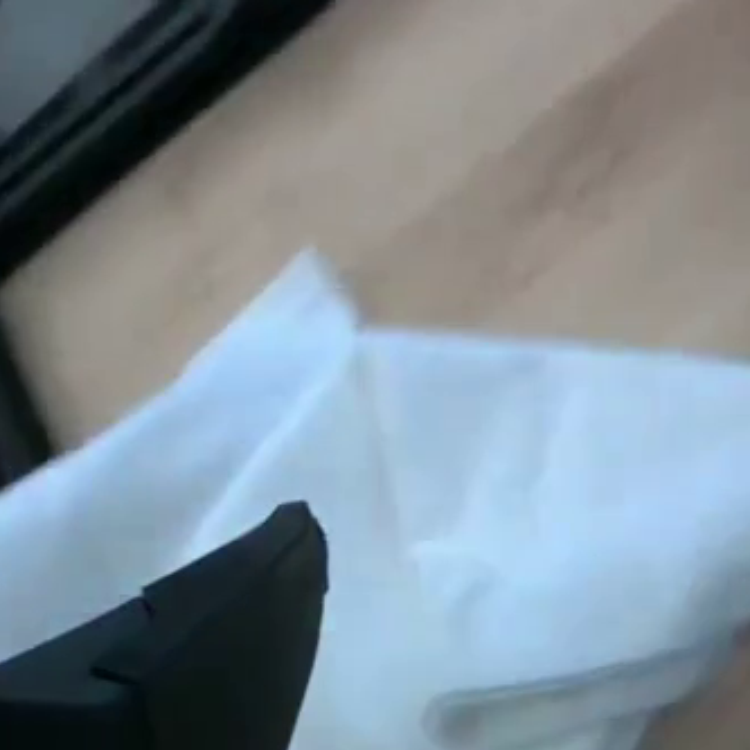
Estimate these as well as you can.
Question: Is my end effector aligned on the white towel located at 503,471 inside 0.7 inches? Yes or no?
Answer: No.

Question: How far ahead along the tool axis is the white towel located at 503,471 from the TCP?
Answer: 4 inches.

